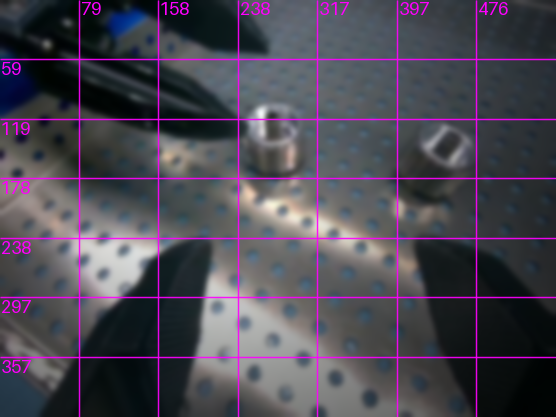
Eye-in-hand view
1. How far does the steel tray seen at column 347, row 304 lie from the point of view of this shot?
Depth: 6.3 inches.
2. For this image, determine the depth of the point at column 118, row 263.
I'd estimate 6.9 inches.
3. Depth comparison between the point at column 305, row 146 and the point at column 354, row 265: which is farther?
The point at column 305, row 146, it's more distant.
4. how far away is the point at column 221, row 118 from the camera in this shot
Somewhere near 5.9 inches.
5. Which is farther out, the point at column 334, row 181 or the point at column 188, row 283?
The point at column 334, row 181 is farther.
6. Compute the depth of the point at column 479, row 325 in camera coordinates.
I'd estimate 2.8 inches.
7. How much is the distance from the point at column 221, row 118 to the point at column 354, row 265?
Estimated: 3.7 inches.
